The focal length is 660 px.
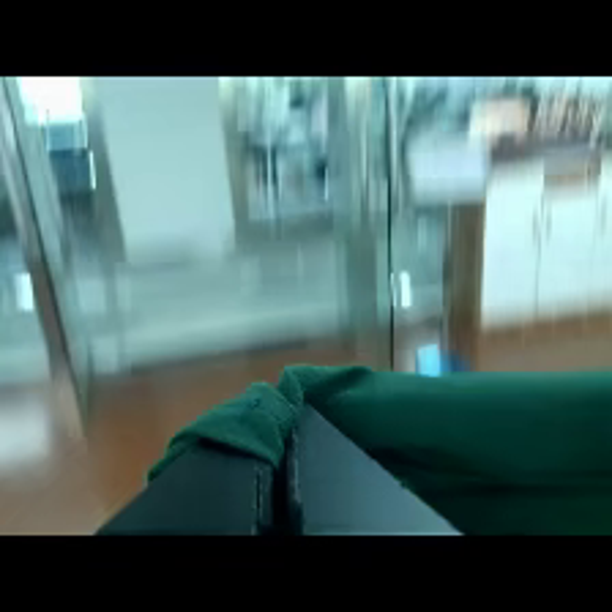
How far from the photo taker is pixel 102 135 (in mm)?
2521

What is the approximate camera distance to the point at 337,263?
304.8cm

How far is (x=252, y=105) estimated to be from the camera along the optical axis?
103.34 inches

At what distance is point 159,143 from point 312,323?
1.11 metres

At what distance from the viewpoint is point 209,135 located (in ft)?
8.64

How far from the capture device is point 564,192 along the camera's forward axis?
3.09m

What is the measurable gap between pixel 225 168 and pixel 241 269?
0.47 m

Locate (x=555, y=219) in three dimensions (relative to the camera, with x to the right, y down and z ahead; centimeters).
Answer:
(129.8, -46.5, 314.7)

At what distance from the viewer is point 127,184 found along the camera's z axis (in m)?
2.63

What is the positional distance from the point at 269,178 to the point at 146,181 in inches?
20.22

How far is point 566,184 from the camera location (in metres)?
3.07

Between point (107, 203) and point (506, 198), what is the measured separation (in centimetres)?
177.6

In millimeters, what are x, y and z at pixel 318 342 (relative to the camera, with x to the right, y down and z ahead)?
(160, 128, 3193)

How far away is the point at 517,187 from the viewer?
3.01 metres

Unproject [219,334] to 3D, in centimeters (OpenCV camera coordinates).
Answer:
(-30.2, 8.4, 304.1)

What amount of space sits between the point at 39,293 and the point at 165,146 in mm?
757

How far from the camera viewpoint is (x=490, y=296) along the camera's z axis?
3251mm

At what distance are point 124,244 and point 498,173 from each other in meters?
1.68
